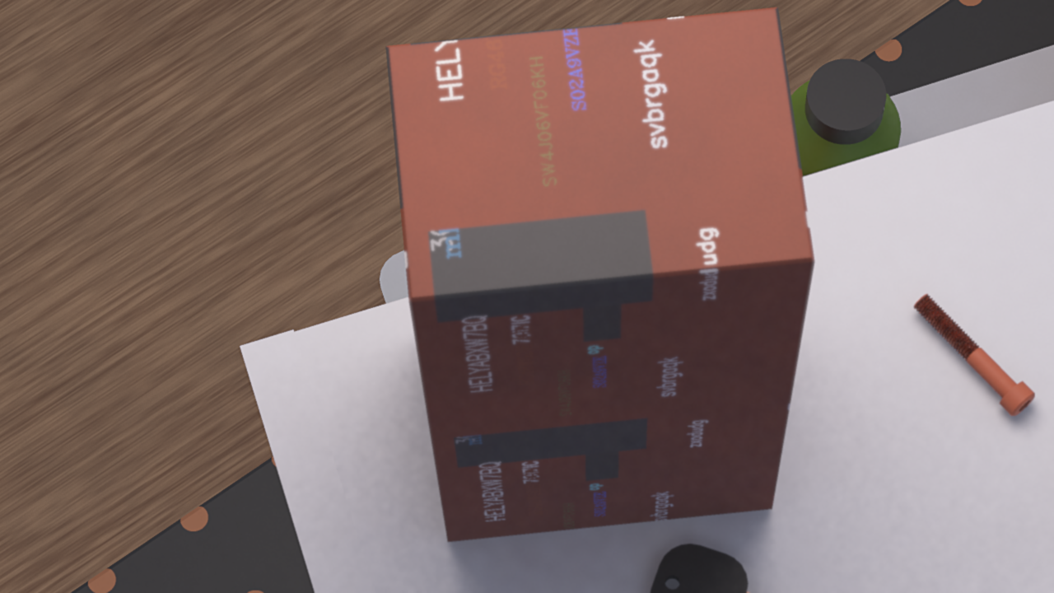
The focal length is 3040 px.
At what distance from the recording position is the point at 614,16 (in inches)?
81.60

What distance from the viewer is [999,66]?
125.8 cm

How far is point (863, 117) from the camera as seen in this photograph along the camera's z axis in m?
1.146

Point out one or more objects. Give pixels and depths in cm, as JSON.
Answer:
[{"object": "box", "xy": [603, 268], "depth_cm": 68.3}]

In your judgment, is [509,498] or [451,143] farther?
[509,498]

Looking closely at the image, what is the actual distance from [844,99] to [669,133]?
46.4 centimetres

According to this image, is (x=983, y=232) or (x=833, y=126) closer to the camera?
(x=983, y=232)

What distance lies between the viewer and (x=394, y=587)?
849 mm

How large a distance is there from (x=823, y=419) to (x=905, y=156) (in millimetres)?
86

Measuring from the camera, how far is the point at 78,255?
6.616 ft

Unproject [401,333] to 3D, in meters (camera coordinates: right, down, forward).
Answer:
(-0.036, 0.011, 0.877)

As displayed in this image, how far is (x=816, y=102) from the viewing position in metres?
1.148

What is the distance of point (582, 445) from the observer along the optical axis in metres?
0.786

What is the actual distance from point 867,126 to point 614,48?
455mm

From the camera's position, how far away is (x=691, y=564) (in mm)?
846

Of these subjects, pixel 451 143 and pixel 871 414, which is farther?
pixel 871 414

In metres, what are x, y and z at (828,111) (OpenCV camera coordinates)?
(0.114, -0.070, 1.147)

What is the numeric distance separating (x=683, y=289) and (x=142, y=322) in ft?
4.391
